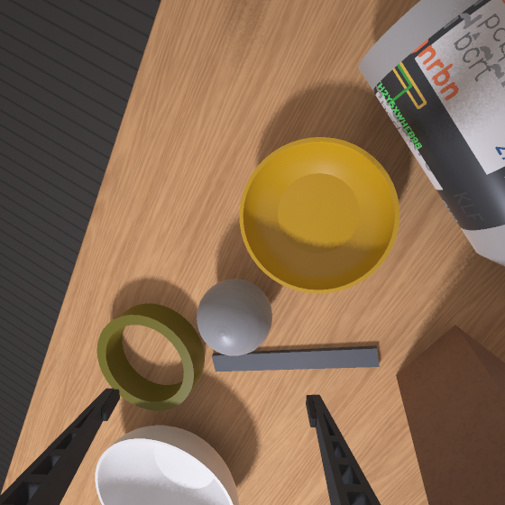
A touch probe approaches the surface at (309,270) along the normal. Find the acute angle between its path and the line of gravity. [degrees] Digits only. 43
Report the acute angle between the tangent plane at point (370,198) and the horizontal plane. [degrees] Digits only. 37
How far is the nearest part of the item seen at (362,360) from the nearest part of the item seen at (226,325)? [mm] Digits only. 24
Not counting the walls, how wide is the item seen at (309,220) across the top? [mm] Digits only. 97
